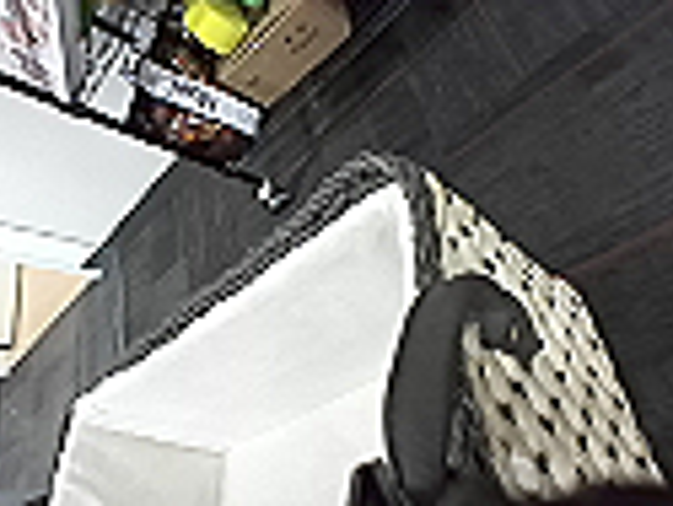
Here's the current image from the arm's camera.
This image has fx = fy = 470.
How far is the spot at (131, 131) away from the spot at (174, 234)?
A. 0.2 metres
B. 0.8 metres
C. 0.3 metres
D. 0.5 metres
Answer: B
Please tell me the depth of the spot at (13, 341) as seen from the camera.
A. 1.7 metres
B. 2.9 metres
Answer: B
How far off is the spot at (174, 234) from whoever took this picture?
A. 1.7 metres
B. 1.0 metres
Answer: A
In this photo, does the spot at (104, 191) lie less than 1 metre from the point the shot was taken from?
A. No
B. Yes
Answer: A
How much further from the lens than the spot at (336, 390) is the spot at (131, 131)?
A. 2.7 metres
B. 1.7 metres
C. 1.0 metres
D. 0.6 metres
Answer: D
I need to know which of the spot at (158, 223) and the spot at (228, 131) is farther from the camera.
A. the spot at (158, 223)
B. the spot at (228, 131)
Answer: A
